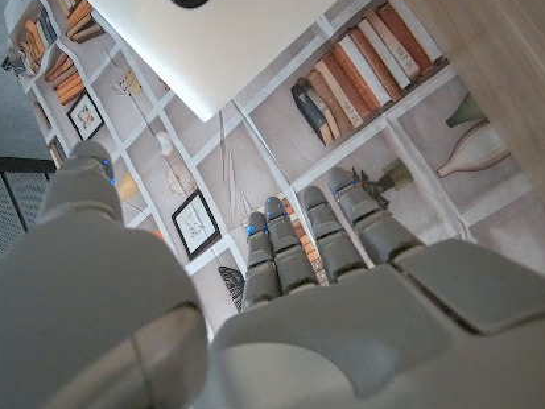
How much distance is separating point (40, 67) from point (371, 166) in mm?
958

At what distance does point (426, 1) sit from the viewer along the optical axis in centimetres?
42.6

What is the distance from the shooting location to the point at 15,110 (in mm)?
1224

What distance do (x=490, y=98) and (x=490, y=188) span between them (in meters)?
0.116

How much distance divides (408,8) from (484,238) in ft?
1.126

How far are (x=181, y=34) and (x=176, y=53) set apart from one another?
12mm

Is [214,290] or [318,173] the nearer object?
[318,173]

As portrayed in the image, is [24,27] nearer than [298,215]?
No

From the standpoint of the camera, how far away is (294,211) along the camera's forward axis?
0.546m

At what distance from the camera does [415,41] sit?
0.474 m

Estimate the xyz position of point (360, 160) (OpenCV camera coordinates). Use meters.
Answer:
(0.148, -0.068, 0.504)

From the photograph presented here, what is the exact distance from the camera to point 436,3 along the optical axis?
408 millimetres

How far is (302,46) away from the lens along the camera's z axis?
0.537m

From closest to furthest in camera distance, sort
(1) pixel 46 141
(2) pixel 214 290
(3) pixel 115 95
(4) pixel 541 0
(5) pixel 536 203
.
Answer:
(4) pixel 541 0, (5) pixel 536 203, (2) pixel 214 290, (3) pixel 115 95, (1) pixel 46 141

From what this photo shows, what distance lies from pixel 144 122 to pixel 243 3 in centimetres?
55.8

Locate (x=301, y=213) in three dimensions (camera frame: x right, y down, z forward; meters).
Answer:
(0.052, 0.015, 0.542)

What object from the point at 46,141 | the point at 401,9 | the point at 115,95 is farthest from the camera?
the point at 46,141

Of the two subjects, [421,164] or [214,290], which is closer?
[421,164]

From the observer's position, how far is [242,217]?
0.588m

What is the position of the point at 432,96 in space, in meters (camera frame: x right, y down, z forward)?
(0.244, -0.151, 0.466)

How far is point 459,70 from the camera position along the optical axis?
1.458 feet

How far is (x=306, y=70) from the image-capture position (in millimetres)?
535

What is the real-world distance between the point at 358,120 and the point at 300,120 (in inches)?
3.99
